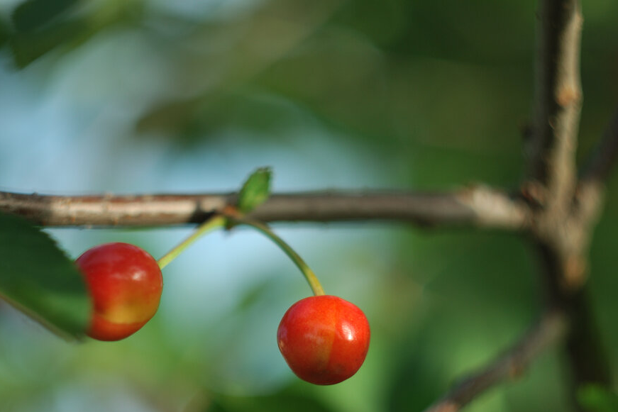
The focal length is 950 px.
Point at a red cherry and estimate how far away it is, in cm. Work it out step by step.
Position in the image: (120, 288)
Opposite edges: (120, 243), (121, 339)
Size in pixels = √((121 − 120)² + (339 − 243)²) = 96 px
Physical size ≈ 1.7 cm
Depth = focal length × physical size ÷ size in pixels = 950 × 1.7 ÷ 96 = 16.8 cm
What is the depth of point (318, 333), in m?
0.17
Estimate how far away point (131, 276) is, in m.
0.17
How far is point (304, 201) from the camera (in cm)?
22.3
